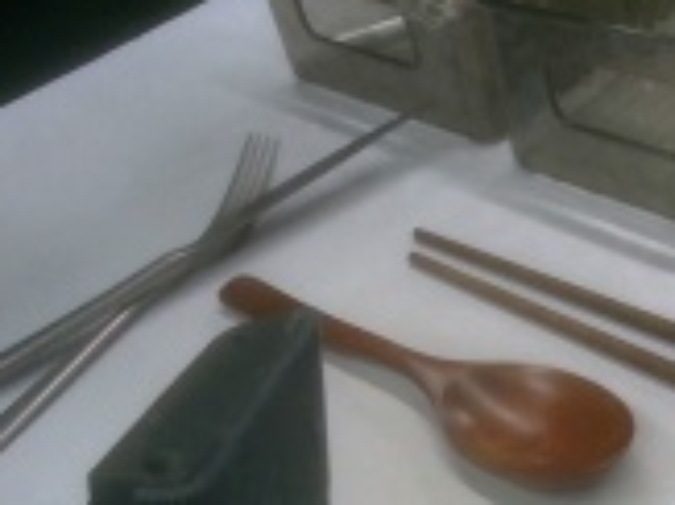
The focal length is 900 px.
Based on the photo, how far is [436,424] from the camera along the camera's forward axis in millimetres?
282

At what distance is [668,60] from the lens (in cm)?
27.6

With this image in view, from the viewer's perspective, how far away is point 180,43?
587 millimetres

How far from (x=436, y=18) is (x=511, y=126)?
0.053 meters

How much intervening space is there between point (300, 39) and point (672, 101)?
0.219 m

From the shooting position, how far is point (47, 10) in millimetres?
1077

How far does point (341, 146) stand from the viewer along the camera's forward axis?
43.4 cm

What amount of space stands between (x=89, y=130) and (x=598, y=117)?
0.992ft

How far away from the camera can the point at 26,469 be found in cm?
32.5

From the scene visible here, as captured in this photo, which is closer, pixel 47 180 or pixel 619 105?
pixel 619 105

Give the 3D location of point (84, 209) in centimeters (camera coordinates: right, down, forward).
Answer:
(-11.6, -2.0, 45.7)

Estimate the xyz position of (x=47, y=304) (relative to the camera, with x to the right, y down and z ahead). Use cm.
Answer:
(-11.7, 2.2, 40.2)

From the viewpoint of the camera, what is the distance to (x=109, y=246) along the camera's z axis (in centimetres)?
42.4

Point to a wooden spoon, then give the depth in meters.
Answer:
(507, 416), 0.251 meters

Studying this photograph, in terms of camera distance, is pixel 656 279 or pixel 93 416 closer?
pixel 656 279

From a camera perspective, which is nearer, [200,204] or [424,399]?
[424,399]

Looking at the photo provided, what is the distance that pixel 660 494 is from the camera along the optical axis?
0.768 ft

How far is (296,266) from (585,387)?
151 millimetres
